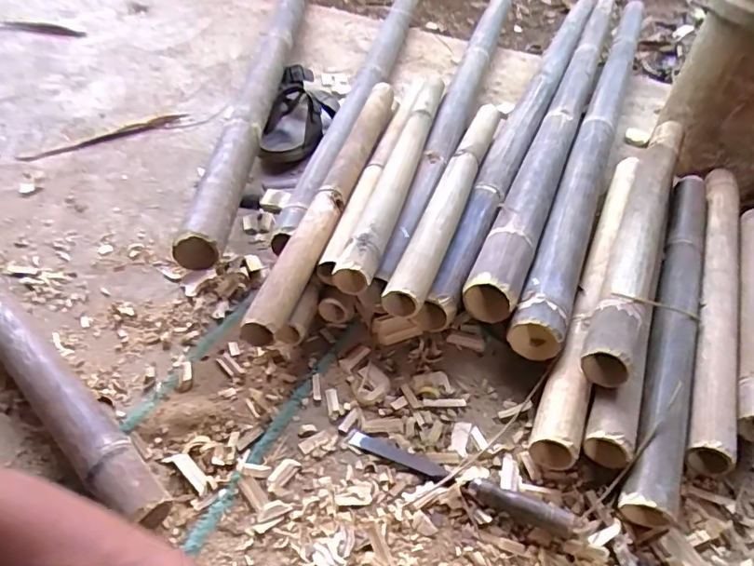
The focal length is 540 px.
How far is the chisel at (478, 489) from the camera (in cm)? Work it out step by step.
Endpoints: (348, 439), (575, 529)
Actual size: about 26.6 cm
Size in the image = sqrt((575 - 348)^2 + (529 - 439)^2) = 244 px
Depth = focal length * actual size / size in the image = 540 * 26.6 / 244 = 58.9 cm
